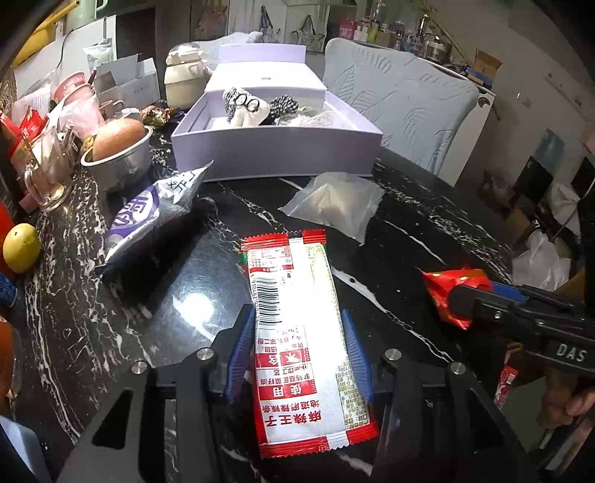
Input: Before I do anything, I need to know how wide the barcode at (x=265, y=291) is. In m, please.
Output: 0.014 m
Input: Could you check which is nearer to the camera, the small metal bowl or the barcode at (x=265, y=291)?
Options: the barcode | the small metal bowl
Output: the barcode
Input: What depth would a depth sensor at the camera report for the lilac cardboard box?
Options: 0.209 m | 0.359 m | 0.122 m
Output: 0.209 m
